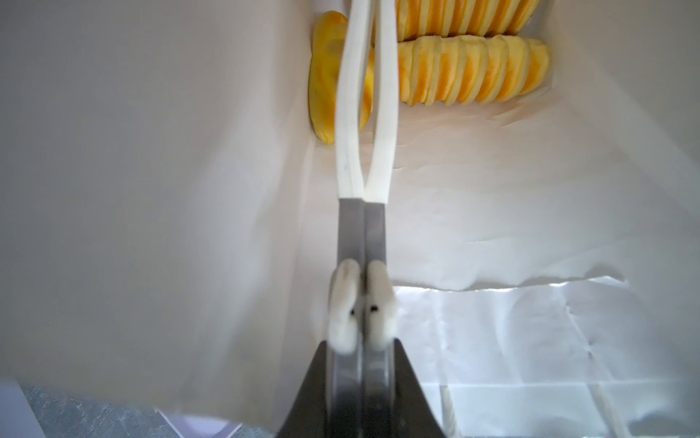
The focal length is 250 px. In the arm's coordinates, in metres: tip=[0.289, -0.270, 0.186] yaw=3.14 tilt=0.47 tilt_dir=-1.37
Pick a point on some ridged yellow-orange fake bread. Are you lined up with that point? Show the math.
Ridged yellow-orange fake bread: pixel (463, 69)
Spot straight below the gripper: (352, 358)
Error right in the picture ~ 0.096 m
Error up in the picture ~ 0.186 m
Picture right, in the arm's axes = (cos(yaw), sin(yaw)) = (cos(3.14), sin(3.14)) = (-1.000, 0.002)
Picture up, in the arm's axes = (-sin(yaw), cos(yaw)) = (-0.002, -1.000)
Move = error right * picture right + error up * picture up = 0.096 * (-1.000, 0.002) + 0.186 * (-0.002, -1.000) = (-0.096, -0.186) m
Goal = tip + move = (0.289, -0.270) + (-0.096, -0.186) = (0.193, -0.456) m
Distance to move = sqrt((-0.096)**2 + (-0.186)**2) = 0.209 m
Lined up (within 0.02 m)? 0.209 >= 0.02, so no
